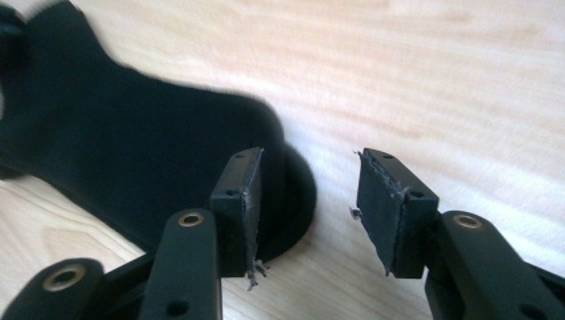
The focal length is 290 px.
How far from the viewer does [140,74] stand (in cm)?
19.2

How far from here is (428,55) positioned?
16.8 centimetres

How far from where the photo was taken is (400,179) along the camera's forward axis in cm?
7.7

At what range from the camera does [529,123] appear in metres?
0.140

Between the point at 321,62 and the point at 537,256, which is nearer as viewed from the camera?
the point at 537,256

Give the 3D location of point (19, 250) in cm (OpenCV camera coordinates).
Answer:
(-13.5, 4.6, 14.8)

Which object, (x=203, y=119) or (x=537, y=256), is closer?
(x=537, y=256)

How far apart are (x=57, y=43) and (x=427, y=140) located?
25.5cm

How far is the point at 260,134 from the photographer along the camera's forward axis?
14.0 centimetres

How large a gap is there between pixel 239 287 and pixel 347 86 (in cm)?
11.9

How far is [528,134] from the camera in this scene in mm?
137

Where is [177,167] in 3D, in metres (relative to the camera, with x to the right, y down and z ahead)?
(-0.053, 0.004, 0.148)

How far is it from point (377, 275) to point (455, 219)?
59mm

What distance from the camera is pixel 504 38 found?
167 millimetres

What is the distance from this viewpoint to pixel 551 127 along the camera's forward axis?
0.452 ft

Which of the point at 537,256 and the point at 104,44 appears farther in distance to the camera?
the point at 104,44

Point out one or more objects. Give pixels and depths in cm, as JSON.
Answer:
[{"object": "sock", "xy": [133, 154], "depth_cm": 16.1}]

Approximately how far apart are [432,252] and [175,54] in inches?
7.65
